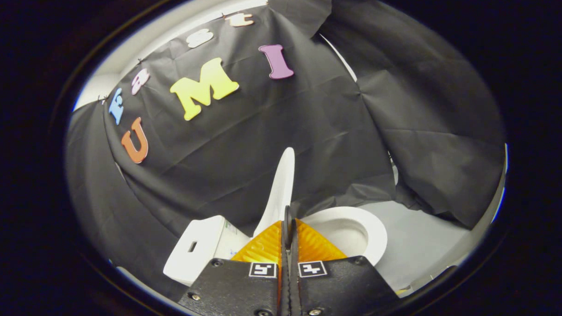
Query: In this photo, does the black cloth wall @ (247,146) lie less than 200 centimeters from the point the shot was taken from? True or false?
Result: True
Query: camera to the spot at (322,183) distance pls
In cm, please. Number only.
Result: 106.6
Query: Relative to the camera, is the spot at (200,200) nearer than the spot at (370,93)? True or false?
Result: False
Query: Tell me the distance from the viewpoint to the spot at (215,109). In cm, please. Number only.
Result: 78.6
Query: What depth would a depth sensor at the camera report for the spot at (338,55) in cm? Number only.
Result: 65.3
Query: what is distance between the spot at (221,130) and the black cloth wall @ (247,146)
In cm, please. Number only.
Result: 20.2
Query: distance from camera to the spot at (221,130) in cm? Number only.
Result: 83.7
